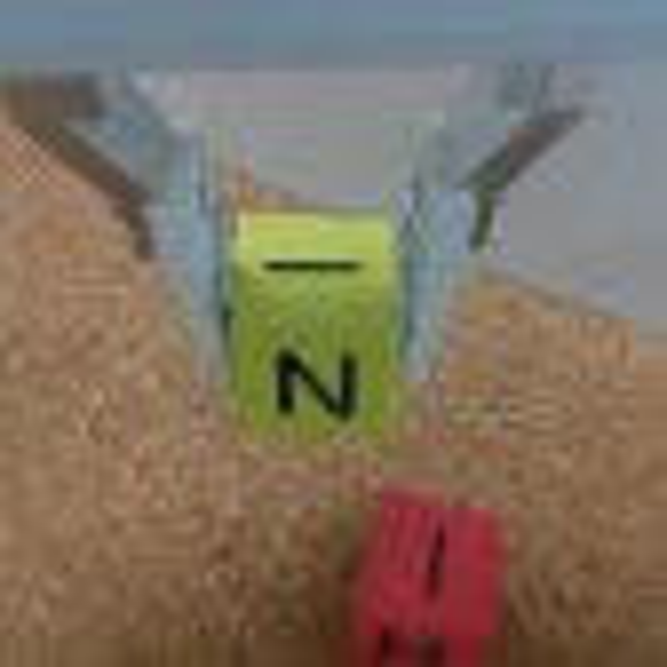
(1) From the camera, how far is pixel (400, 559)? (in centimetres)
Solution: 21.3 cm.
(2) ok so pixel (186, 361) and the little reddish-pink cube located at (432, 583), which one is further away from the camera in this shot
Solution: Pixel (186, 361).
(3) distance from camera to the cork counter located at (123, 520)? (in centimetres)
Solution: 24.3 cm.
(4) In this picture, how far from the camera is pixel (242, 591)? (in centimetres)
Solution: 23.4 cm.
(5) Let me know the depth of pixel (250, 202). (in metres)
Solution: 0.342 m.
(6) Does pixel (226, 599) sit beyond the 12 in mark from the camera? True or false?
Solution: False.
